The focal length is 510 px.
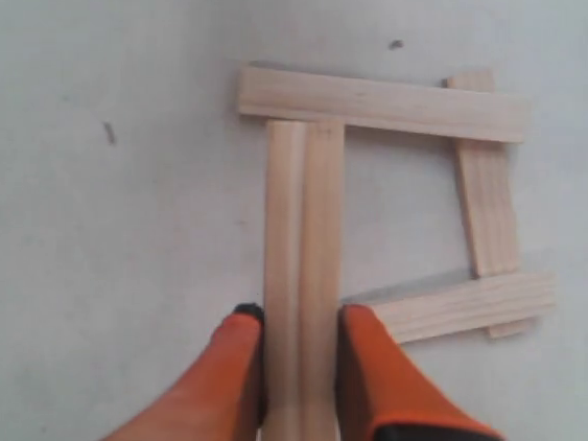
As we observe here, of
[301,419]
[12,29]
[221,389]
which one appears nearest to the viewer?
[221,389]

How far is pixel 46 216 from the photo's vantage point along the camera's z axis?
197mm

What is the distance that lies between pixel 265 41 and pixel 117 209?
0.085 meters

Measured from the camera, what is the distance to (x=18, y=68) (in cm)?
18.9

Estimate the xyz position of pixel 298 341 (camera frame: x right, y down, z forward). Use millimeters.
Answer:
(1, 23, 98)

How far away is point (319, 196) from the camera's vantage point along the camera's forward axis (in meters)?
0.109

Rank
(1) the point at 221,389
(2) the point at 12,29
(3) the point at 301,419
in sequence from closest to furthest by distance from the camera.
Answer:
(1) the point at 221,389
(3) the point at 301,419
(2) the point at 12,29

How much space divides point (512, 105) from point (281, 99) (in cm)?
9.0

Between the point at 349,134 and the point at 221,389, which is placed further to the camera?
the point at 349,134

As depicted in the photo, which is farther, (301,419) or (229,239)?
(229,239)

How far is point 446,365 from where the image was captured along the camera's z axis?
0.217 meters

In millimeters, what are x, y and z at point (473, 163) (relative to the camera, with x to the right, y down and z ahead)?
(73, -23, 206)

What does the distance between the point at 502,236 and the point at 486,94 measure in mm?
58

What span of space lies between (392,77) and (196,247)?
101mm

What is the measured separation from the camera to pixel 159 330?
8.08 inches

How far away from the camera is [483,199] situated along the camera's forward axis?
0.684 feet

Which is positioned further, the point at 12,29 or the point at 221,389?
the point at 12,29

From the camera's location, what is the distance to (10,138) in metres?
0.192

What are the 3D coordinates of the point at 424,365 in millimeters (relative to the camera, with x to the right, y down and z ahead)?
(54, 60, 216)

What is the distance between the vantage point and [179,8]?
190 millimetres

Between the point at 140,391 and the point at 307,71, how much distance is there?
0.141 metres

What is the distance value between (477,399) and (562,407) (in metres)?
0.038

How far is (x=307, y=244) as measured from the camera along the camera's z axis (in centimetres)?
10.9
